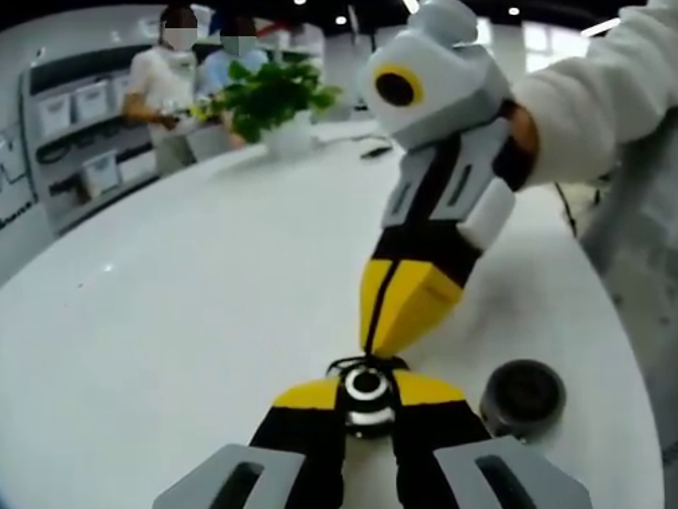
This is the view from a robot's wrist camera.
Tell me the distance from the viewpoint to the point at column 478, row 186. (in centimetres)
11.3 cm
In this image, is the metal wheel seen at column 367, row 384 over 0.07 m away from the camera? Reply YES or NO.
YES
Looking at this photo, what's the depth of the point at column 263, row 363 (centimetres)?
16.3 cm
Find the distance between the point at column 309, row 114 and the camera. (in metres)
0.751 m
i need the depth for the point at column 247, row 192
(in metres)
0.510 m
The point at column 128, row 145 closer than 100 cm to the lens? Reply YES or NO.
NO
